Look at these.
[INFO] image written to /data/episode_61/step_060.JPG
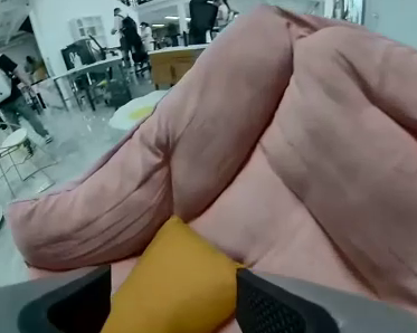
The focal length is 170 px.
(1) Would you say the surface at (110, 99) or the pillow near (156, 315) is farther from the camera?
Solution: surface at (110, 99)
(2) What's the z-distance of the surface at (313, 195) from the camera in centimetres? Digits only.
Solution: 17.2
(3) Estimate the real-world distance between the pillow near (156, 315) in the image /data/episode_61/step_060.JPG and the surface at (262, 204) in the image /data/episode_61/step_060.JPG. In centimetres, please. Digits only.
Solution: 21.8
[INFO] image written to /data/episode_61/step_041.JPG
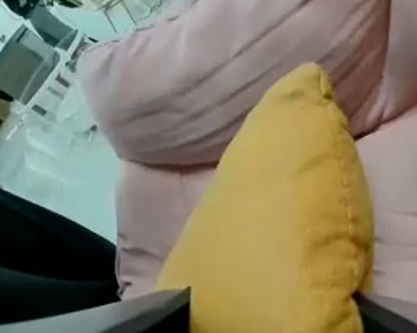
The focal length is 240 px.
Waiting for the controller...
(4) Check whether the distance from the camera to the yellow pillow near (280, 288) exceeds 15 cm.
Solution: No.
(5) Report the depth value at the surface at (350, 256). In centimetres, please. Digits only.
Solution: 8.2
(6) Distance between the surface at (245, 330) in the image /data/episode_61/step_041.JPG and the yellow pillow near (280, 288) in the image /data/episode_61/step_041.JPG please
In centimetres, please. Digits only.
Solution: 2.2
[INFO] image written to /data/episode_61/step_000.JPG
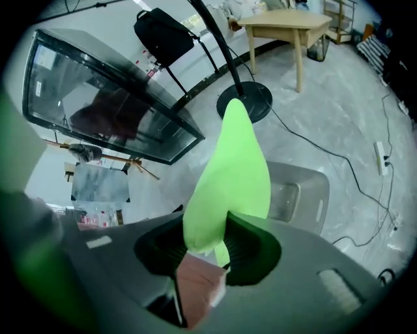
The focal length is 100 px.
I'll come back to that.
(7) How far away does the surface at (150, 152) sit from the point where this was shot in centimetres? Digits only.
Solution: 61.1
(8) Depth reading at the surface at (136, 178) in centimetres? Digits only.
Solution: 115.2
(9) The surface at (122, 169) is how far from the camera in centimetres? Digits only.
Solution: 127.5
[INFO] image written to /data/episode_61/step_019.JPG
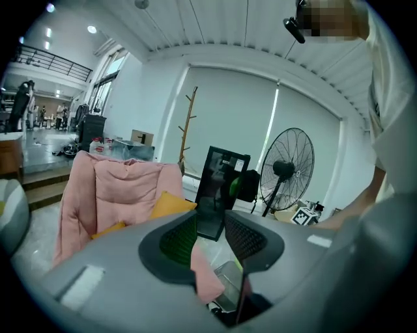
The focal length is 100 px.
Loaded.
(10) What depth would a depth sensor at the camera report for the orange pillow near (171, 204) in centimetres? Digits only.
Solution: 42.1
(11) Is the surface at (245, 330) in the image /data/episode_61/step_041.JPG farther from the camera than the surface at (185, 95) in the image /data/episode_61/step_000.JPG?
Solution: No.
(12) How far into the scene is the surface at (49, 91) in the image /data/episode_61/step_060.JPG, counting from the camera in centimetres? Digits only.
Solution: 258.5
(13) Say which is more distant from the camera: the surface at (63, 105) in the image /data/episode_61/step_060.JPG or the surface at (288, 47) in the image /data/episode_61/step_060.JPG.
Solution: surface at (63, 105) in the image /data/episode_61/step_060.JPG
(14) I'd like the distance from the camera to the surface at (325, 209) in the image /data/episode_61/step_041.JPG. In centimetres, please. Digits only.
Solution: 8.7
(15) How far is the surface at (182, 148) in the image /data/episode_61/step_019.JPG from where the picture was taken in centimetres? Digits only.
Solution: 112.6
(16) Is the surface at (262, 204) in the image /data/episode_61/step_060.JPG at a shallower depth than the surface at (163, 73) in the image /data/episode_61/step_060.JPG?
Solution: Yes.
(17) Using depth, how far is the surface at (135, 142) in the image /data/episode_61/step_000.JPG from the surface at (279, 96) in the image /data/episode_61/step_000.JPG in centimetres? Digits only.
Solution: 99.4
